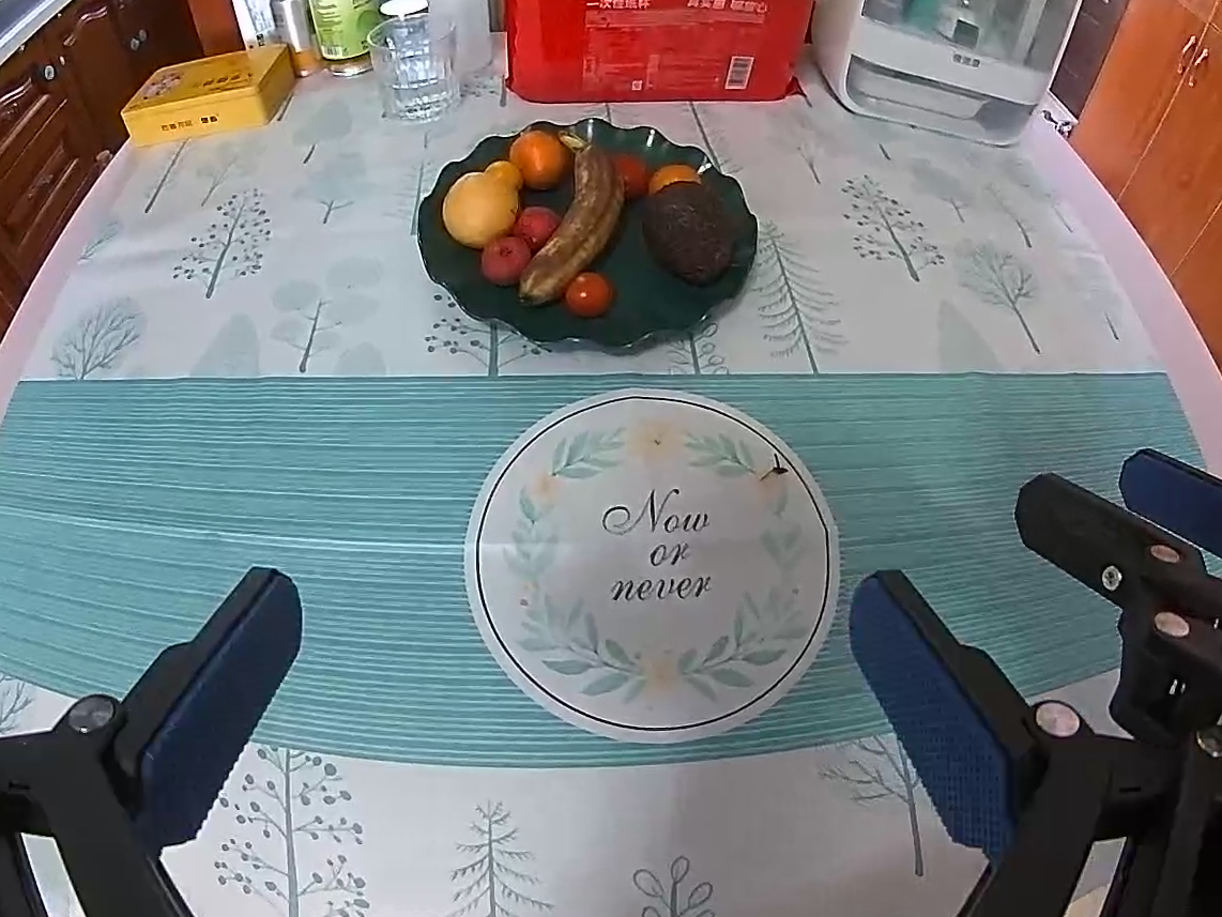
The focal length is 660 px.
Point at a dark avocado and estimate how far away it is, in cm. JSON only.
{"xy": [687, 226], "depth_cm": 41.5}
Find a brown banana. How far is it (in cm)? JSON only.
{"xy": [598, 197], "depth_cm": 44.4}
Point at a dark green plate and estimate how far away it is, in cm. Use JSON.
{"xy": [652, 304], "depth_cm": 43.7}
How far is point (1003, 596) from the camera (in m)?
0.32
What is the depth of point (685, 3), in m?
0.50
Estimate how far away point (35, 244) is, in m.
1.14
